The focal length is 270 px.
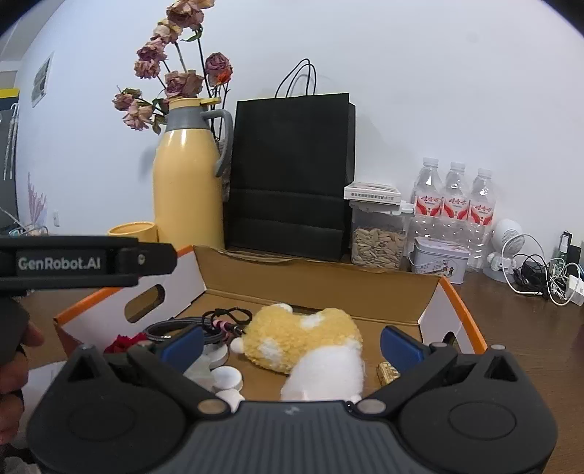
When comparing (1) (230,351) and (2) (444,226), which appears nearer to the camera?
(1) (230,351)

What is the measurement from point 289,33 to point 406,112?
35.4 cm

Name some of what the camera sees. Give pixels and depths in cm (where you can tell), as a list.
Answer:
- fluffy yellow-and-white plush toy (303,339): 20.5 cm
- brown tabletop (529,328)
- open orange-edged cardboard box (453,292): 23.8 cm

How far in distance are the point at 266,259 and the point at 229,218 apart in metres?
0.291

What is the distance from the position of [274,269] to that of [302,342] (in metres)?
0.145

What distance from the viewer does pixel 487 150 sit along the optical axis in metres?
0.443

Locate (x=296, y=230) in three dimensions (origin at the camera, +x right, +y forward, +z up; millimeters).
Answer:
(6, 534, 65)

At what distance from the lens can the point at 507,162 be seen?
1.418ft

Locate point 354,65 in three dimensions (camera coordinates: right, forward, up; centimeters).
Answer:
(13.8, 48.3, 44.8)

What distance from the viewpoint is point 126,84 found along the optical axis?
69.8cm

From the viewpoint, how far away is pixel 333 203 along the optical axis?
0.493 metres

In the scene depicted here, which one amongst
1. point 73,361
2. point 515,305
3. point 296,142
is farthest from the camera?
point 296,142

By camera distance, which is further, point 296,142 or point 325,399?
point 296,142

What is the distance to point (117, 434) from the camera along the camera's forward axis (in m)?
0.039

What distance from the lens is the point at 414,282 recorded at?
0.954ft

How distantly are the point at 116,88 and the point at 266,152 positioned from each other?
2.637 feet

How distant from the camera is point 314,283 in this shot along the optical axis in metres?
0.325

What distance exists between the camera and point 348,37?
0.458 metres
